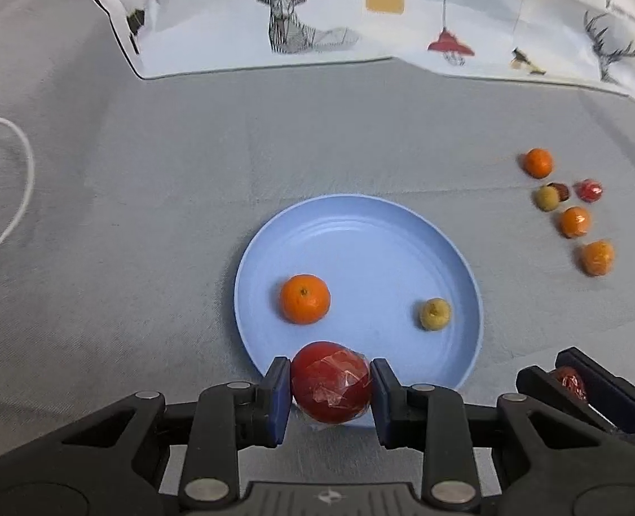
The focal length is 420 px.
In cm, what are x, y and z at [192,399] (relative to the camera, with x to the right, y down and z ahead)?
(-9.0, 10.0, 27.6)

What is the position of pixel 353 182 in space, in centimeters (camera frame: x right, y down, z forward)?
(3.5, -7.4, 40.5)

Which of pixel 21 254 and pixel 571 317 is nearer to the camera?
pixel 21 254

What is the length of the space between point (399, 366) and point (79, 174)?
306mm

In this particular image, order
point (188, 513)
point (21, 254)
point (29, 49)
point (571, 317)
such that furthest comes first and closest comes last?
point (571, 317) > point (29, 49) > point (21, 254) > point (188, 513)

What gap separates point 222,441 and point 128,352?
0.232 meters

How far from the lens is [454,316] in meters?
0.334

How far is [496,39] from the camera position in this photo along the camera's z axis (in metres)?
0.571

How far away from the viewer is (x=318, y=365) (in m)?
0.132

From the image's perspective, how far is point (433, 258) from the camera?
355 mm

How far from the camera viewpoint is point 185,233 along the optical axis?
0.345 metres

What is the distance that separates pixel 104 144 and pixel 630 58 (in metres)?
0.896

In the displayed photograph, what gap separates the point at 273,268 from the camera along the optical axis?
0.334 meters

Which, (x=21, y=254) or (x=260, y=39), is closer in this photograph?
(x=21, y=254)

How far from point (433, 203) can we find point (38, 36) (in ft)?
1.333

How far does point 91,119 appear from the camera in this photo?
33.3 centimetres

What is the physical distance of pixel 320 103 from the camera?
45.6cm
